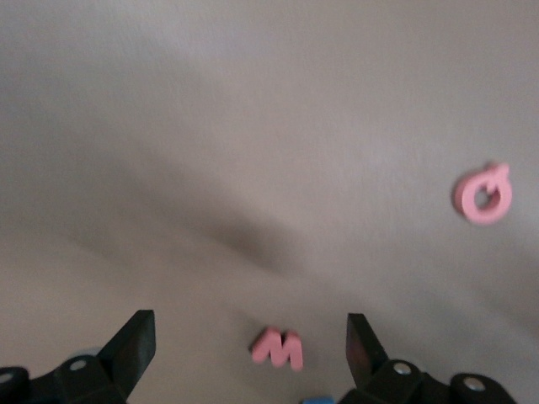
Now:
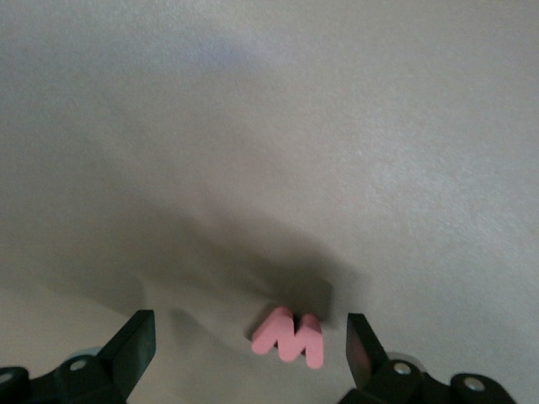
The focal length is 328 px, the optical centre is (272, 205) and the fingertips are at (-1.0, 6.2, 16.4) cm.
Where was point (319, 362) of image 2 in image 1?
[300, 365]
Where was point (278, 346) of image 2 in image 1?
[270, 355]
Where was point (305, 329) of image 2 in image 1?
[289, 341]
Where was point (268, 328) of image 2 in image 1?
[263, 342]
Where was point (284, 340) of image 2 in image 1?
[274, 350]
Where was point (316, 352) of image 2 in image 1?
[297, 358]
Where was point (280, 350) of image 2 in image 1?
[272, 358]
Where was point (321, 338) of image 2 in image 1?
[300, 347]
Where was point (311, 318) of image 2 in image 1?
[293, 333]
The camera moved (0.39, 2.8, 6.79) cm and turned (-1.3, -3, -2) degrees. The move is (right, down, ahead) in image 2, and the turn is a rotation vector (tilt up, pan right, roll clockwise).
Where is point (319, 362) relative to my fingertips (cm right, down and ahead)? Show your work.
In image 1: (300, 365)
Lens distortion: small
Without the rotation = (300, 365) rotated by (1.3, 3, 2) degrees = (312, 358)
Shift in x = 312 - 319 = -7 px, too small to triangulate
Depth ≈ 15.3 cm
Right of the camera = (x - centre x) * depth / focal length = (319 - 272) * 15.3 / 328 = 2.2 cm
Down from the camera = (y - centre y) * depth / focal length = (362 - 205) * 15.3 / 328 = 7.3 cm
From the fingertips = (right, down, depth) - fingertips = (2.2, 7.3, 15.3) - (-1.0, 6.2, 16.4) = (3.2, 1.1, -1.1) cm
Would closing now pinch that exact spot? maybe
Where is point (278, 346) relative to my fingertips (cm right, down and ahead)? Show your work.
In image 1: (270, 355)
Lens distortion: small
Without the rotation = (270, 355) rotated by (1.3, 3, 2) degrees = (282, 346)
Shift in x = 282 - 278 = 4 px, too small to triangulate
Depth ≈ 15.2 cm
Right of the camera = (x - centre x) * depth / focal length = (278 - 272) * 15.2 / 328 = 0.3 cm
Down from the camera = (y - centre y) * depth / focal length = (346 - 205) * 15.2 / 328 = 6.5 cm
From the fingertips = (right, down, depth) - fingertips = (0.3, 6.5, 15.2) - (-1.0, 6.2, 16.4) = (1.3, 0.3, -1.2) cm
Would closing now pinch that exact spot? yes
